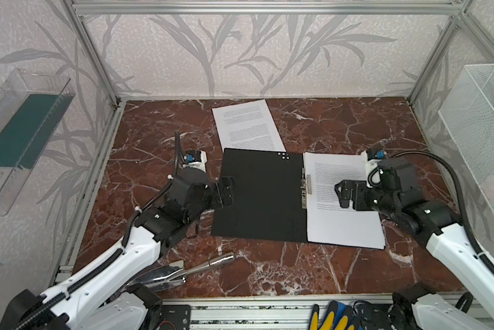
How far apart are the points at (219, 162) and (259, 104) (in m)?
0.303
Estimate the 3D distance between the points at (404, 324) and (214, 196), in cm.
49.7
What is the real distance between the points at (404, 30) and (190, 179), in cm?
88.9
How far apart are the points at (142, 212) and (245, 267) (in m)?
0.379
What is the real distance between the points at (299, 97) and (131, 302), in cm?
89.7
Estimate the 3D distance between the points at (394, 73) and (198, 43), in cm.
75.1
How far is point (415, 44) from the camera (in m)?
1.105
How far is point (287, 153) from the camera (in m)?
1.073
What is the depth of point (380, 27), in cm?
105.3
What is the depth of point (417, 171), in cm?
101.2
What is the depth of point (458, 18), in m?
0.977
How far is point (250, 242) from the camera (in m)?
0.883
